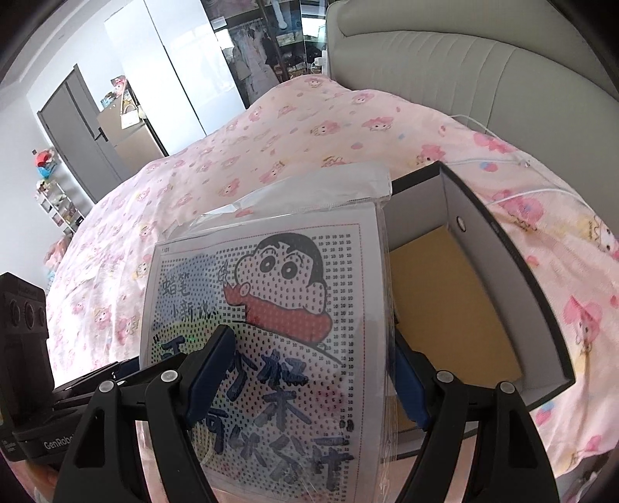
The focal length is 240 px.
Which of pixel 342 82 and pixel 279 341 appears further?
pixel 342 82

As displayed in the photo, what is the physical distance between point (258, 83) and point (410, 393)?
80.35 inches

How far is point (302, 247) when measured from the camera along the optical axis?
0.385ft

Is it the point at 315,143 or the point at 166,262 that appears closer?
the point at 166,262

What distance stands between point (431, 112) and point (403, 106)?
0.10 meters

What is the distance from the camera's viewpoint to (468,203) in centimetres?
18.6

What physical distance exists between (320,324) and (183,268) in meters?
0.10

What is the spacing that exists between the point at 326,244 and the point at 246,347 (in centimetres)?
6.5

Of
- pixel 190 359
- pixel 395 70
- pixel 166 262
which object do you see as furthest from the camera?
pixel 395 70

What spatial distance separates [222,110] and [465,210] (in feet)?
6.47

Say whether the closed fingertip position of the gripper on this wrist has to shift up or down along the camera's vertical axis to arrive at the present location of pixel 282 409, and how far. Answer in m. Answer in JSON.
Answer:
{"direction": "down", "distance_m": 0.031}

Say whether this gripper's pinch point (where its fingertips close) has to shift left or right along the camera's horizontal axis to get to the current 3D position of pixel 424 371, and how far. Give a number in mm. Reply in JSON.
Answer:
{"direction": "right", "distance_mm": 43}

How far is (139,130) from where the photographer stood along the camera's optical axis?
144.3 centimetres

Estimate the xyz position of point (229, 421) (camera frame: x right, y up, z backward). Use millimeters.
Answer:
(-41, -83, -101)

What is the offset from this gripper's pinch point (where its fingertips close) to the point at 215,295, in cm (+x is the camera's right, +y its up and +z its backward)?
(-5.4, 1.9, -0.1)

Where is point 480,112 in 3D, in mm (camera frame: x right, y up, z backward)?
(313, 275, -275)

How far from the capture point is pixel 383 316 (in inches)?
3.73

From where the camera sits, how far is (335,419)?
88 millimetres

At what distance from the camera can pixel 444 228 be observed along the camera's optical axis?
0.877 feet

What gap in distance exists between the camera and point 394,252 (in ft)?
0.93

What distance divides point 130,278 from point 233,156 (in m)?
0.57

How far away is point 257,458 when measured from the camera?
3.54 inches

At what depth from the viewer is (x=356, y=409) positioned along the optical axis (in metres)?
0.09

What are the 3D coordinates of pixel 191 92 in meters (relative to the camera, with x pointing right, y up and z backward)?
(-0.902, 1.347, -1.337)

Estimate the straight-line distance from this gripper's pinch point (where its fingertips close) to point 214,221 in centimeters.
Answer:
9.5

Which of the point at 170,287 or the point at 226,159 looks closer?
the point at 170,287

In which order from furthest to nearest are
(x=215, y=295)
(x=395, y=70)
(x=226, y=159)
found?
(x=226, y=159)
(x=395, y=70)
(x=215, y=295)
